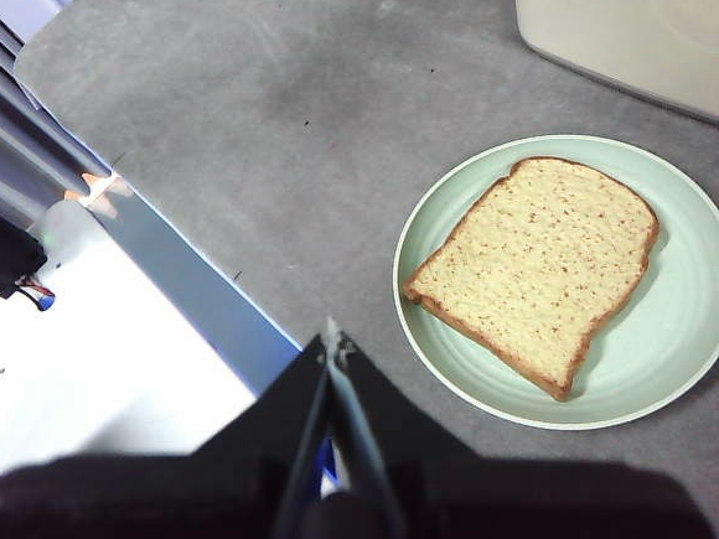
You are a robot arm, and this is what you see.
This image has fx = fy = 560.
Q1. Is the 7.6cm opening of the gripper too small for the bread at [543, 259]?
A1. yes

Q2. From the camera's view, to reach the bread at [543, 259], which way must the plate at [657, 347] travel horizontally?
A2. left

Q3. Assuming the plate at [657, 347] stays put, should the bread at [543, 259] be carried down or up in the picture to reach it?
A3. down

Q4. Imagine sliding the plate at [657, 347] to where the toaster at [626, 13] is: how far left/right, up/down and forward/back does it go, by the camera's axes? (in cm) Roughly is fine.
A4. 1 to the left, 20 up and 2 forward

